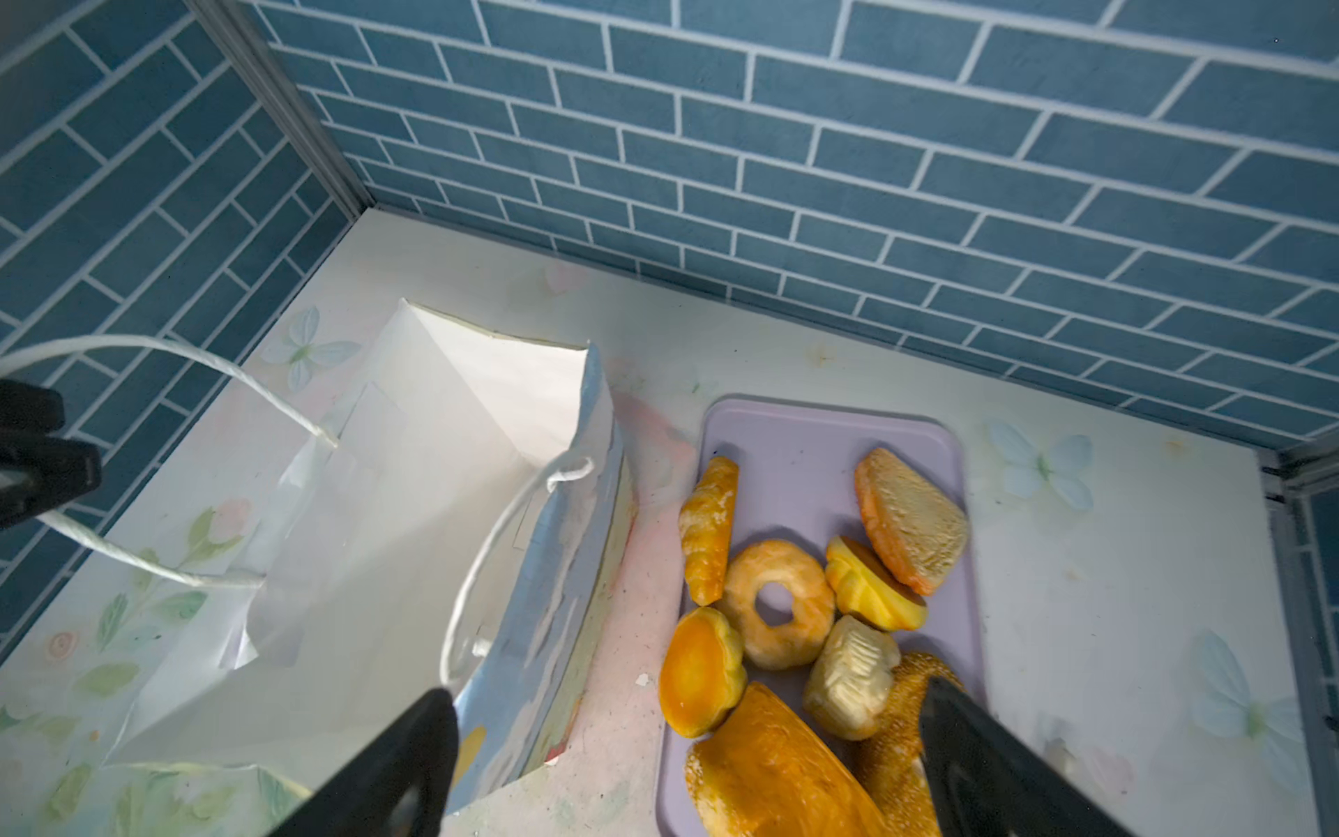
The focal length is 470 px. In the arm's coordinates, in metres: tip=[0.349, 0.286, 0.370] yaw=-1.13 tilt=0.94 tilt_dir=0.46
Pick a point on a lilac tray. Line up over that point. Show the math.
Lilac tray: pixel (797, 448)
Going straight down, the gripper lands at: (688, 700)
Gap right in the image ≈ 0.119 m
Gap up in the image ≈ 0.221 m
Image right, in the arm's axes = (cos(yaw), sin(yaw)) = (cos(-1.13), sin(-1.13)) = (0.427, -0.904)
Image up, in the arm's axes = (-sin(yaw), cos(yaw)) = (0.904, 0.427)
Move = gap right · image right + gap up · image up = 0.119 · (0.427, -0.904) + 0.221 · (0.904, 0.427) = (0.251, -0.013) m
New position = tip + move = (0.349, 0.286) + (0.251, -0.013) = (0.600, 0.273) m
Distance to move = √(0.251² + (-0.013)²) = 0.251 m
Lined up to begin with (within 0.02 m)? 0.251 ≥ 0.02, so no
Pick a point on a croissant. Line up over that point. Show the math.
Croissant: pixel (710, 536)
Going straight down, the gripper lands at: (688, 700)
Gap right in the image ≈ 0.021 m
Gap up in the image ≈ 0.114 m
Image right, in the arm's axes = (cos(yaw), sin(yaw)) = (cos(-1.13), sin(-1.13)) = (0.427, -0.904)
Image up, in the arm's axes = (-sin(yaw), cos(yaw)) = (0.904, 0.427)
Move = gap right · image right + gap up · image up = 0.021 · (0.427, -0.904) + 0.114 · (0.904, 0.427) = (0.112, 0.030) m
New position = tip + move = (0.349, 0.286) + (0.112, 0.030) = (0.461, 0.316) m
Distance to move = √(0.112² + 0.030²) = 0.116 m
Lined up to begin with (within 0.02 m)? 0.116 ≥ 0.02, so no
